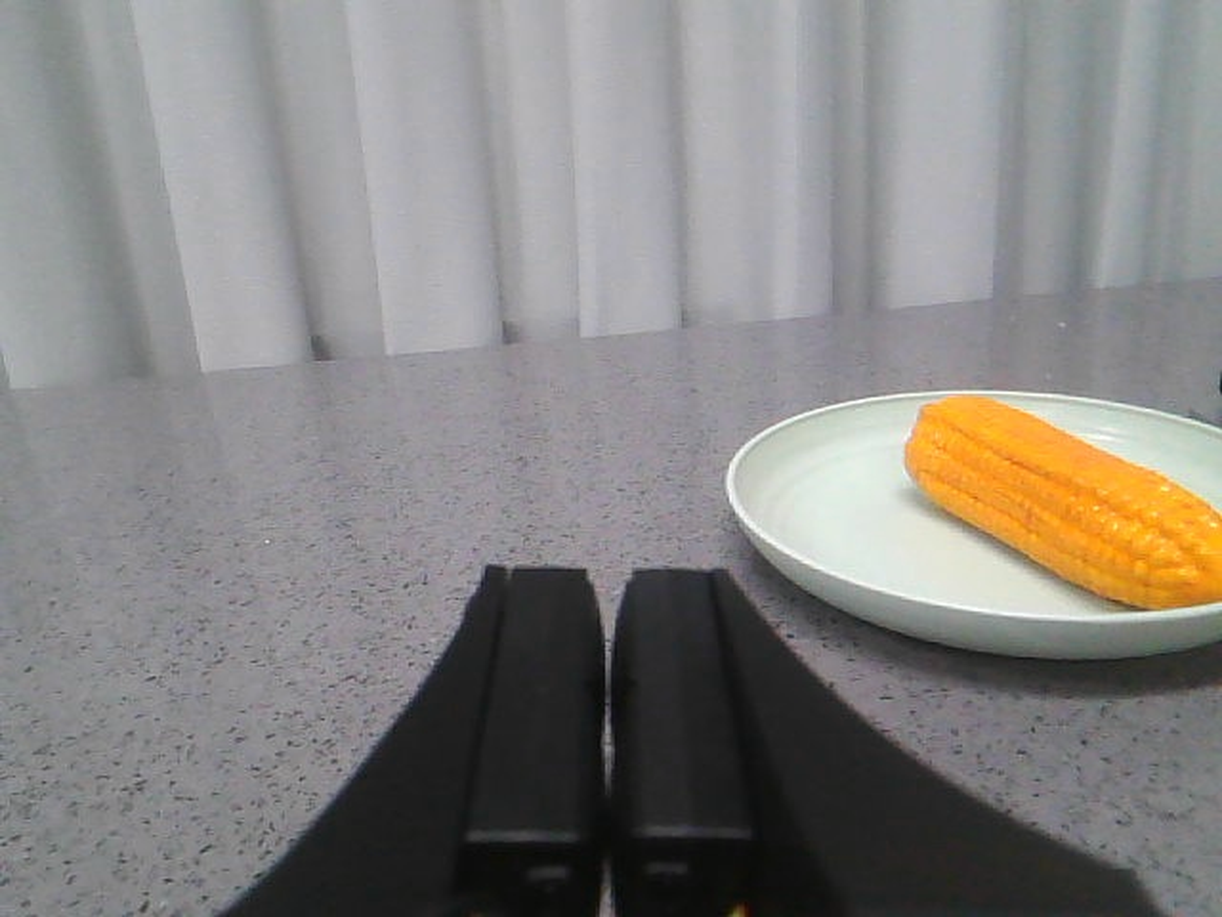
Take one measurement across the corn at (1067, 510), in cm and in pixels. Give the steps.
Actual span ≈ 4.5 cm
Edges: (1043, 565), (1097, 447)
Apparent span = √((1097 - 1043)² + (565 - 447)²) = 130 px
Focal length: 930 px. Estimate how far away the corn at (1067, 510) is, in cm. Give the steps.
Depth = focal length × actual span / apparent span = 930 × 4.5 / 130 = 32.2 cm
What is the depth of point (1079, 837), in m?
0.216
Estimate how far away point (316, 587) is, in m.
0.366
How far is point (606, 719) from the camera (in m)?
0.093
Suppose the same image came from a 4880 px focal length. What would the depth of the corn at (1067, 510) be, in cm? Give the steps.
Depth = focal length × actual span / apparent span = 4880 × 4.5 / 130 = 168.9 cm
